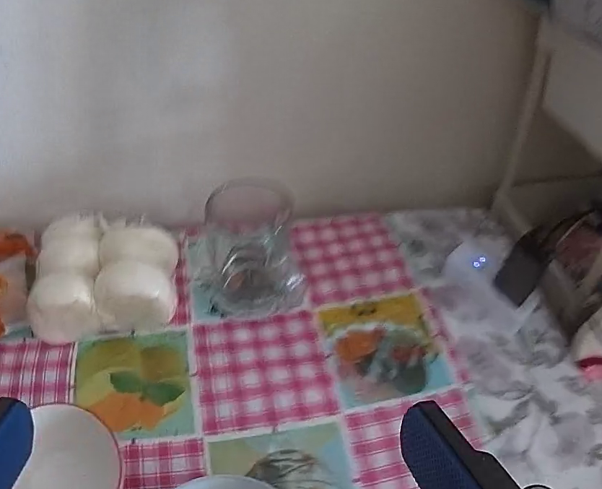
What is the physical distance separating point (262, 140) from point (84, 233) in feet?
0.766

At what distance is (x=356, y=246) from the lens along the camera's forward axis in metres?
0.530

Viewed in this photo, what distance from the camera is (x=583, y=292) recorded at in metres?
0.483

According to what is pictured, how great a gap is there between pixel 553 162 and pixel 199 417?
0.641 metres

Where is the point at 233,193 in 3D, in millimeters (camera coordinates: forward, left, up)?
(417, 63, 48)

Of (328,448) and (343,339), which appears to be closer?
(328,448)

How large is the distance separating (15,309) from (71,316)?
0.085 metres

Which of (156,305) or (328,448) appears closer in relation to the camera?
(328,448)

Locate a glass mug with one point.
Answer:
(248, 245)

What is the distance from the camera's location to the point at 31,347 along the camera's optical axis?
394 millimetres

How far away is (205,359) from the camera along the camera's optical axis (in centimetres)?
40.7

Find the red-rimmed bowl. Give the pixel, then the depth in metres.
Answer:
(68, 473), 0.299 metres

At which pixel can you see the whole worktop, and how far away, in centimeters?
(263, 368), 40.4 centimeters

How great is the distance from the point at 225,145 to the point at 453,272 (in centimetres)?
30.4

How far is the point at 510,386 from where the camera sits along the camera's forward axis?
0.407 m

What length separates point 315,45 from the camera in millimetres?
459

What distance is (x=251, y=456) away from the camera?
34.2 centimetres

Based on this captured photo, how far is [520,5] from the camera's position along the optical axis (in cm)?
46.5

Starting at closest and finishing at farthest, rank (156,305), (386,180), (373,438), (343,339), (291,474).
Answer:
(291,474)
(373,438)
(156,305)
(343,339)
(386,180)

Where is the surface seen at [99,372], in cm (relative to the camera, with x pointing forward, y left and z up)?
(38.1, 19.0, -12.3)
